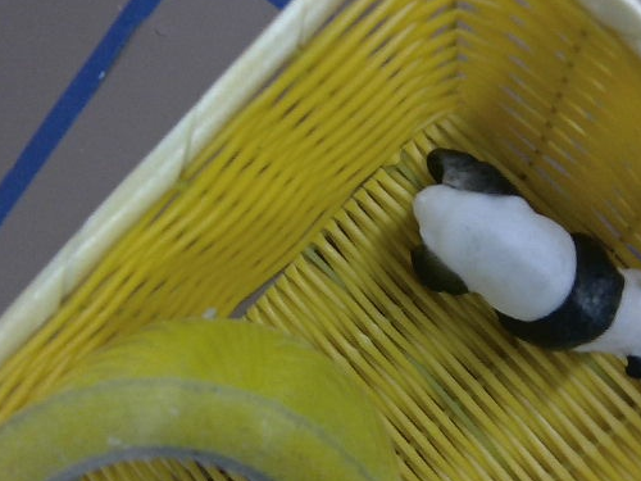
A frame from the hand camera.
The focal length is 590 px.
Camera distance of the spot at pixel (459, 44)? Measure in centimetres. 19.3 cm
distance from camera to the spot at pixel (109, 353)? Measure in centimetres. 13.3 cm
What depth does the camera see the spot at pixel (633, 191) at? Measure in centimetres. 17.8 cm
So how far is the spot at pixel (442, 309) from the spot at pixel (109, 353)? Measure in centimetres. 13.3 cm
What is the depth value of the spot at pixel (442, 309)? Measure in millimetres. 227 mm
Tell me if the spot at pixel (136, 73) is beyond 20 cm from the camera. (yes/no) Yes
